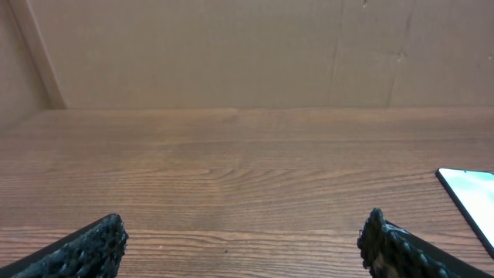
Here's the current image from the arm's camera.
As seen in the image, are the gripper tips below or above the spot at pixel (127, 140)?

Below.

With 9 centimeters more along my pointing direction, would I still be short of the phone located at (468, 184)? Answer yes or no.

Yes.

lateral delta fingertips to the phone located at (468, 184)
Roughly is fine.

Right by 0.31 meters.

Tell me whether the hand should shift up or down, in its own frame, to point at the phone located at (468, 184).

Down.

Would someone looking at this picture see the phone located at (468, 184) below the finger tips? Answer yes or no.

No.

